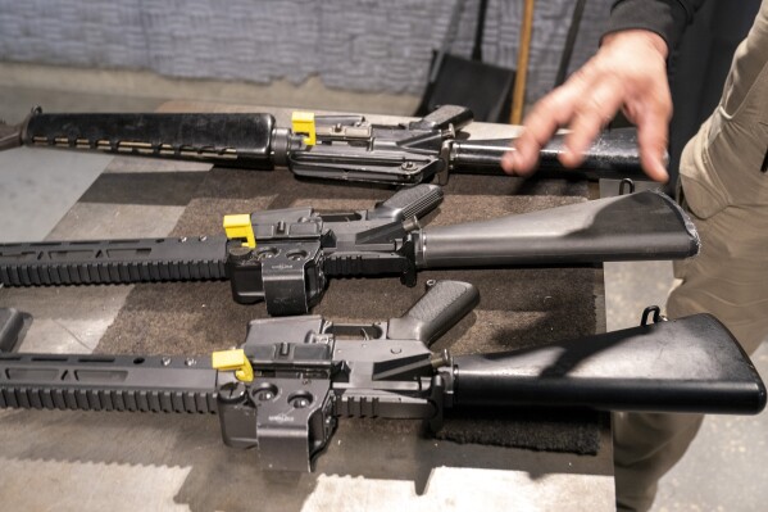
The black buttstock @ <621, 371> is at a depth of 36 inches.
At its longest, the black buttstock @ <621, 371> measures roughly 10 inches.
